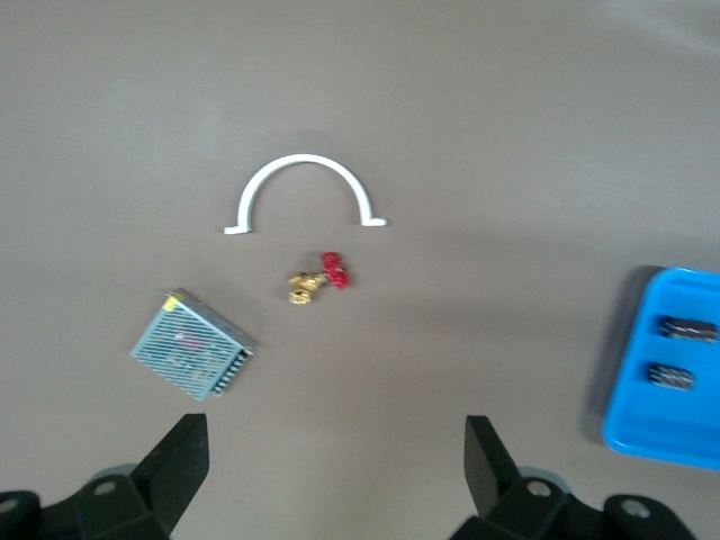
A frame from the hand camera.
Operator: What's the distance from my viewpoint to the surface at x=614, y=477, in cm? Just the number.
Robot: 64
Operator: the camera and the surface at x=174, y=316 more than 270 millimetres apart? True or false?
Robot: true
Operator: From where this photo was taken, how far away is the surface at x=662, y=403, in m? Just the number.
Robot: 0.61
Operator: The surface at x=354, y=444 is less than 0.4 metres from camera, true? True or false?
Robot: false
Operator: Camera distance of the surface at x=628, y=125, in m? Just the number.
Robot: 0.54
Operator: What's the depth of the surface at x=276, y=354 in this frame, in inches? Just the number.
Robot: 24
